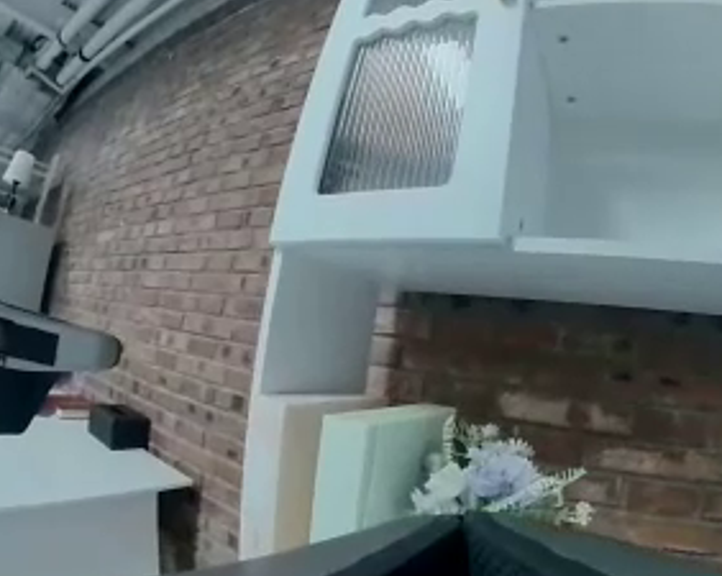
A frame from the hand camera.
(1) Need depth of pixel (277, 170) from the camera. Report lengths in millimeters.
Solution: Close to 1040 millimeters.
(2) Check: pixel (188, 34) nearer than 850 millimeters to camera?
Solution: No.
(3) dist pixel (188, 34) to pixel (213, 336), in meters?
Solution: Around 1.548 meters, point to point.
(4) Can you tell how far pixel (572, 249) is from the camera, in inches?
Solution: Estimated at 12.3 inches.
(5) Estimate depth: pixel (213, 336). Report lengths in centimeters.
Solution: Depth: 104.5 centimeters.
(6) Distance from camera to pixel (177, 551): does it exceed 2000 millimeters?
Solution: No.
